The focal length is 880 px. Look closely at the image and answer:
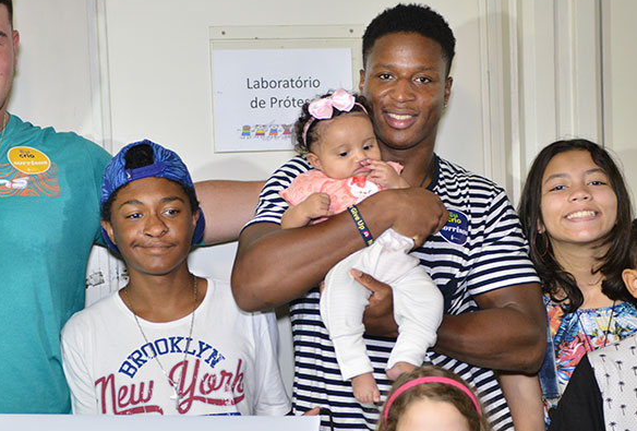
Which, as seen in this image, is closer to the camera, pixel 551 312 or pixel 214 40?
pixel 551 312

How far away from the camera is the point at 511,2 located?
3.65 metres

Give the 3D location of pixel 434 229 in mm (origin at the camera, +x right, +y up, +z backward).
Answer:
(307, -39, -2353)

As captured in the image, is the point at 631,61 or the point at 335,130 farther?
the point at 631,61

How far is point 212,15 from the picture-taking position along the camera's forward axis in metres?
3.45

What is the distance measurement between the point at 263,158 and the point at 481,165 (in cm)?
90

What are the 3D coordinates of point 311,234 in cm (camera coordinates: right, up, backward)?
(-2, -5, -226)

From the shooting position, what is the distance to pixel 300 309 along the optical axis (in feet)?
8.41

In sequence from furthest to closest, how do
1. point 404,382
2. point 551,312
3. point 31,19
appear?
point 31,19
point 551,312
point 404,382

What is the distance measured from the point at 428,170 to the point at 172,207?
78cm

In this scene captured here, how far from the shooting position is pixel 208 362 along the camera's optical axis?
2.48 meters

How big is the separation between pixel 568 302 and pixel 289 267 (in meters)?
0.99

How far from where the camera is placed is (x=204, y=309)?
256cm

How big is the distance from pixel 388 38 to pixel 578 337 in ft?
3.52

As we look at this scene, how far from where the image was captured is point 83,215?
2666 mm

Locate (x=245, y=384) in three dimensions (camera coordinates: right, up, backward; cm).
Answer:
(-21, -50, -255)

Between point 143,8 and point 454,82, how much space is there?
129cm

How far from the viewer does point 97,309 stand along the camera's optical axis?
254cm

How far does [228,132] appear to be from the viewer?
345cm

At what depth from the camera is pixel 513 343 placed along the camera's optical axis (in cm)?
235

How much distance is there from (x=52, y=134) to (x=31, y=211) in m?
0.33

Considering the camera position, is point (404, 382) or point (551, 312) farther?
point (551, 312)

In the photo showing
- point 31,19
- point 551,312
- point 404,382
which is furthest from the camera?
point 31,19
